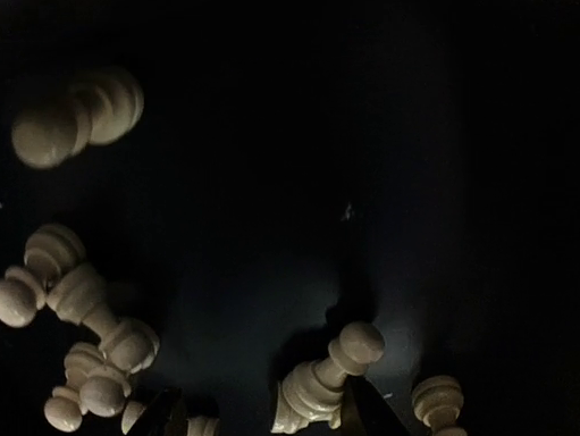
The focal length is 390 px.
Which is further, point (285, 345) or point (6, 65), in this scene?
point (285, 345)

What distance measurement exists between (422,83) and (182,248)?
0.207 ft

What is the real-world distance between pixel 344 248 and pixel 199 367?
5.7 cm

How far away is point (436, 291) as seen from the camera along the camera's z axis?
9.0 centimetres

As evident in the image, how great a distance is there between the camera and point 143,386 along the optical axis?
0.114 metres

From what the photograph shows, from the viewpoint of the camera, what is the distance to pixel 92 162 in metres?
0.079

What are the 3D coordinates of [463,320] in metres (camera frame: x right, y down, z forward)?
(0.046, 0.027, 0.093)

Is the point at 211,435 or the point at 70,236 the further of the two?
the point at 211,435

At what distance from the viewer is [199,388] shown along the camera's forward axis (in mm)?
112

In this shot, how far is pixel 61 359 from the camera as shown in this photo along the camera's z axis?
0.112 metres

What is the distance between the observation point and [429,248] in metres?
0.084

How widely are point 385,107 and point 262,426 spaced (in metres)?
0.107

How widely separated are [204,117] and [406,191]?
4.4 cm

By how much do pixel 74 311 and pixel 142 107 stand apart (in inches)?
1.97

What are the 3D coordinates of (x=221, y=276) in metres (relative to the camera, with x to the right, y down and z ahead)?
(-0.016, 0.014, 0.091)

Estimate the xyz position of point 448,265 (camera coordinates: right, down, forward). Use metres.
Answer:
(0.037, 0.011, 0.086)

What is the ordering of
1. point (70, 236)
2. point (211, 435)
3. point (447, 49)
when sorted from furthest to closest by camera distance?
point (211, 435)
point (70, 236)
point (447, 49)

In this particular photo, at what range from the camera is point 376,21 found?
6.4 cm

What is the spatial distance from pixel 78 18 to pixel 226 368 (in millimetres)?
98

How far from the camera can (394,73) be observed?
0.222ft

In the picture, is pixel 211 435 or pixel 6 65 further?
pixel 211 435

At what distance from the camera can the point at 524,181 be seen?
74 millimetres

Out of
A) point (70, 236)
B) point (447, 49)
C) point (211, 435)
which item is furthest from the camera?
point (211, 435)
